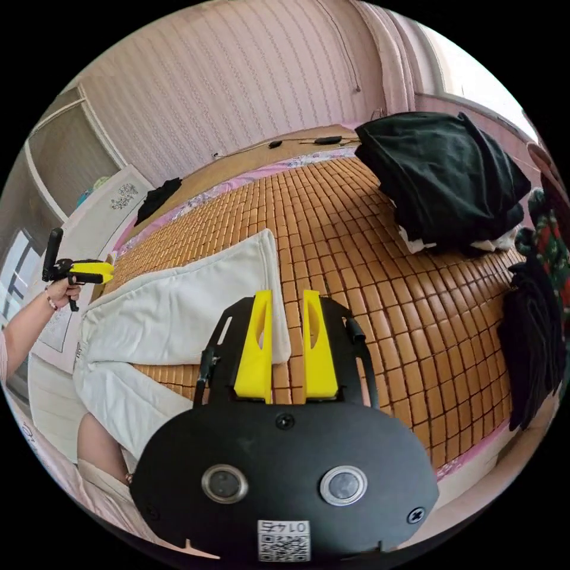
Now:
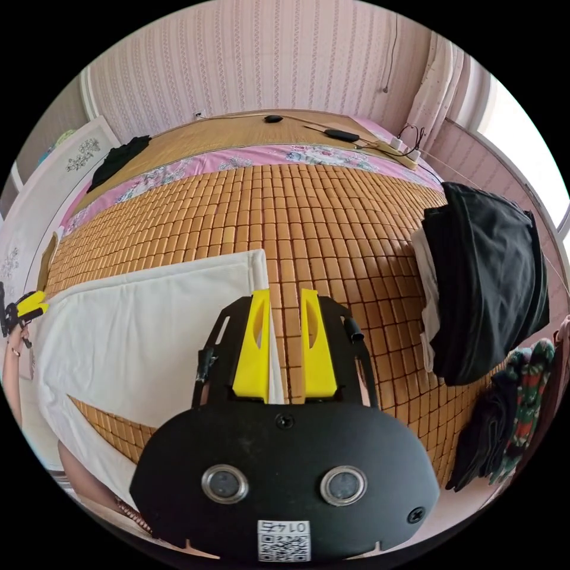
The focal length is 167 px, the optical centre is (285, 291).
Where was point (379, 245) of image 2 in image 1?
[354, 194]
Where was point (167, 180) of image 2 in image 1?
[206, 200]
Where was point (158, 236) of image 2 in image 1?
[207, 227]
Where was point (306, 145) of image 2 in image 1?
[301, 155]
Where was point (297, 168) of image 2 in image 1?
[295, 170]
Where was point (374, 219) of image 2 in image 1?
[351, 182]
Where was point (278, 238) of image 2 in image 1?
[284, 207]
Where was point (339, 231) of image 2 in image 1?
[324, 194]
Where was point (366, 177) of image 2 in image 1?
[346, 161]
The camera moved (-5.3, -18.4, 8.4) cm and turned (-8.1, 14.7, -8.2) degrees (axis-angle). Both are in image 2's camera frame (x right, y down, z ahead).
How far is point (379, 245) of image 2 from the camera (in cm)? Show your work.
In image 1: (354, 194)
Lens distortion: too large to triangulate
Estimated depth ~ 26.4 cm
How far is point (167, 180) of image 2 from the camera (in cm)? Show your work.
In image 1: (206, 200)
Lens distortion: too large to triangulate
Estimated depth ~ 36.4 cm
